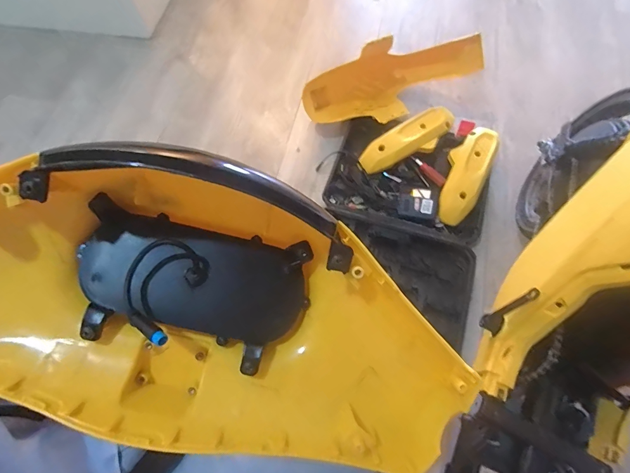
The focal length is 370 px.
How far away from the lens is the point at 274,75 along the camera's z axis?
4.064ft

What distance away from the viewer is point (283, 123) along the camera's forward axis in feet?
3.84

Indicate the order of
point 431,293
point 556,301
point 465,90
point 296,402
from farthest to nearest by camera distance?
1. point 465,90
2. point 431,293
3. point 556,301
4. point 296,402

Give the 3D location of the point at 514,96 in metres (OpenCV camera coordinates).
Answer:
(0.628, -0.440, 1.166)

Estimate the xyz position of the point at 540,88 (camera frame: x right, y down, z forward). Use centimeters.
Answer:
(71.9, -47.2, 118.1)

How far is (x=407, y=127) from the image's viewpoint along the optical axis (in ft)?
3.36

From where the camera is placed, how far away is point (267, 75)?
48.68 inches

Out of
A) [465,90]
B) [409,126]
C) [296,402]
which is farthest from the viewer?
[465,90]

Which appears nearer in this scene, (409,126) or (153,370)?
(153,370)

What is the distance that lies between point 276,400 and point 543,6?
5.214ft

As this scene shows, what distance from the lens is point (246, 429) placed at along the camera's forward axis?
23.2 centimetres

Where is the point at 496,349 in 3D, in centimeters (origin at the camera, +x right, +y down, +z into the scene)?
(28.8, 18.0, 58.7)

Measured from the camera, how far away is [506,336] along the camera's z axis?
584 millimetres

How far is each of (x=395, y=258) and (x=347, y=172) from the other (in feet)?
0.91

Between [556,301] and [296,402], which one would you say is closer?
[296,402]

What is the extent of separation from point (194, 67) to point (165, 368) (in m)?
1.23

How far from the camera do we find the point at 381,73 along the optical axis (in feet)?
3.55

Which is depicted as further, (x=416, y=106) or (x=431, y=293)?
(x=416, y=106)

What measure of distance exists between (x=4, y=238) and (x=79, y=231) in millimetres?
46

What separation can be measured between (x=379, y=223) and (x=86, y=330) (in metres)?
0.81

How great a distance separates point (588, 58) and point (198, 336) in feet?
4.85

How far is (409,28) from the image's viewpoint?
1.29 metres

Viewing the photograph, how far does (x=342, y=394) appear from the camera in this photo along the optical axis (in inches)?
10.29
